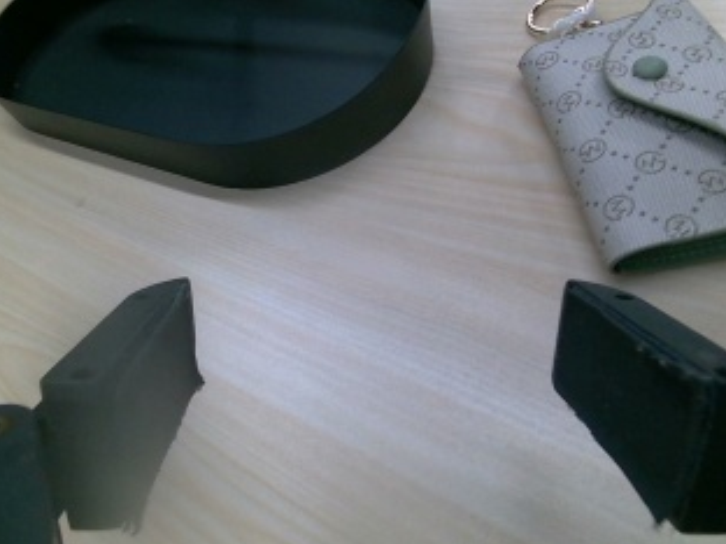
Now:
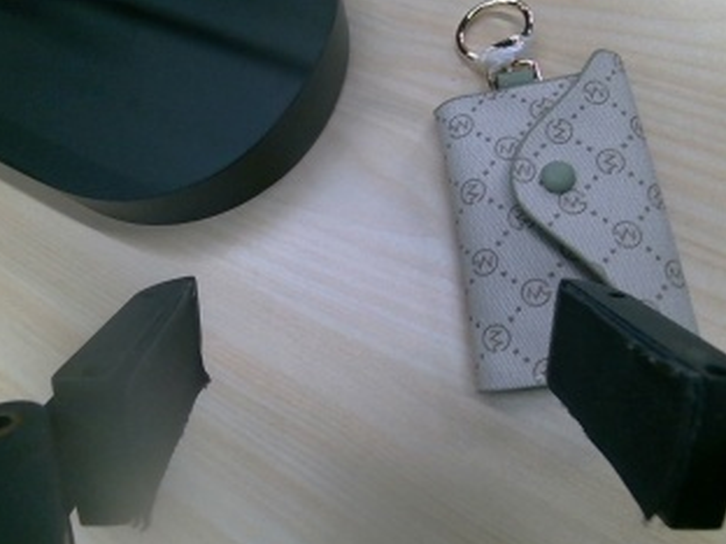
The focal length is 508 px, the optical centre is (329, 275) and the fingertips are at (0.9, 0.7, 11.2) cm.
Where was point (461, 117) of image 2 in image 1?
[547, 54]
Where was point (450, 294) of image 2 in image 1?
[558, 204]
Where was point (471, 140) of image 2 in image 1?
[559, 67]
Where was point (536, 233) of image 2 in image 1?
[639, 116]
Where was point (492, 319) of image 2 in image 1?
[610, 193]
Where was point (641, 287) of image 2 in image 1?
out of view
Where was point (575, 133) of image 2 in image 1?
[658, 40]
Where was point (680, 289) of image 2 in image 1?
out of view
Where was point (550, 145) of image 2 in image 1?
[636, 50]
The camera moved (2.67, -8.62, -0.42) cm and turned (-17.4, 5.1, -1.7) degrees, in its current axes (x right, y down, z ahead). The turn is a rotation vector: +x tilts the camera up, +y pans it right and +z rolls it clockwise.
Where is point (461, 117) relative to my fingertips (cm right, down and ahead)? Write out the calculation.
Match in image 1: (547, 54)
Lens distortion: small
With the camera's turn undone = (547, 54) rotated by (17.4, -5.1, 1.7) degrees = (543, -143)
Disparity in y = -143 - 117 = -260 px
Pixels from centre = -143 - 275 = -418 px
Depth = (focal length * move down - pixels from centre * move ahead) / disparity = (508 * (-8.62) - (-418) * (-0.42)) / (-260) = (-4378.96 - 175.56) / (-260) = -4554.52 / (-260) = 17.5 cm
Right of the camera = (x - centre x) * depth / focal length = (461 - 329) * 17.5 / 508 = 4.5 cm
Down from the camera = (y - centre y) * depth / focal length = (117 - 275) * 17.5 / 508 = -5.4 cm
Offset = (right, down, depth) - fingertips = (4.5, -5.4, 17.5) - (0.9, 0.7, 11.2) = (3.6, -6.1, 6.3) cm
Between the fingers? no
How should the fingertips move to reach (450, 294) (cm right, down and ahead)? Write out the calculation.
Match in image 1: (558, 204)
Lens distortion: small
With the camera's turn undone = (558, 204) rotated by (17.4, -5.1, 1.7) degrees = (528, 47)
Disparity in y = 47 - 294 = -247 px
Pixels from centre = 47 - 275 = -228 px
Depth = (focal length * move down - pixels from centre * move ahead) / disparity = (508 * (-8.62) - (-228) * (-0.42)) / (-247) = (-4378.96 - 95.76) / (-247) = -4474.72 / (-247) = 18.1 cm
Right of the camera = (x - centre x) * depth / focal length = (450 - 329) * 18.1 / 508 = 4.3 cm
Down from the camera = (y - centre y) * depth / focal length = (294 - 275) * 18.1 / 508 = 0.7 cm
Offset = (right, down, depth) - fingertips = (4.3, 0.7, 18.1) - (0.9, 0.7, 11.2) = (3.4, 0.0, 6.9) cm
Between the fingers? no
